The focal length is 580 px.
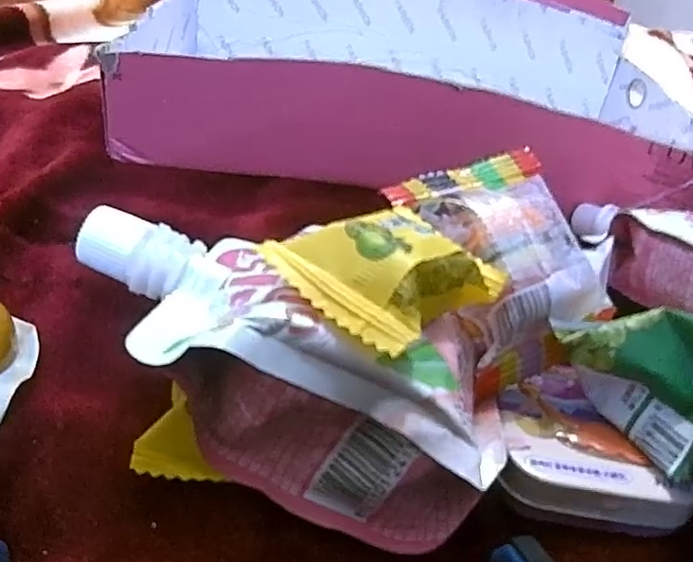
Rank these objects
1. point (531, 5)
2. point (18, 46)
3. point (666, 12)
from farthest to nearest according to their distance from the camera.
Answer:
1. point (666, 12)
2. point (18, 46)
3. point (531, 5)

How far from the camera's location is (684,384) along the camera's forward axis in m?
0.12

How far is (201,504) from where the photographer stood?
10.5cm

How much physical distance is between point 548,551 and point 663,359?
51 millimetres

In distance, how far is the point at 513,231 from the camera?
0.439 feet

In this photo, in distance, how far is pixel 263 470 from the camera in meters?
0.10

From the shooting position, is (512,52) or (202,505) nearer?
(202,505)

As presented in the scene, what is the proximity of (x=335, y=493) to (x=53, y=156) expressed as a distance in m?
0.18

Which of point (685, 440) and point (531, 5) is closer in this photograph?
point (685, 440)

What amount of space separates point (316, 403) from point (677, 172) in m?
0.20

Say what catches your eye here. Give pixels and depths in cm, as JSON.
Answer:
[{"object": "white cap", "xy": [115, 243], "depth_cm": 12.2}, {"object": "yellow packet", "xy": [364, 287], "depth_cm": 10.3}]

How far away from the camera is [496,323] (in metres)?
0.13

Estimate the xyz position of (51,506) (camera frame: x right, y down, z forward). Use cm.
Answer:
(-5.8, 4.4, 9.8)

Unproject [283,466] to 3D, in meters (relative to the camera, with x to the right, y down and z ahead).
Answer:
(-0.011, 0.035, 0.104)

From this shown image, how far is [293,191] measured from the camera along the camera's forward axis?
0.21 meters

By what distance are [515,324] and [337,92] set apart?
105mm

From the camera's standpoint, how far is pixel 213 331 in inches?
3.96

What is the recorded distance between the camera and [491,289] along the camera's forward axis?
125mm
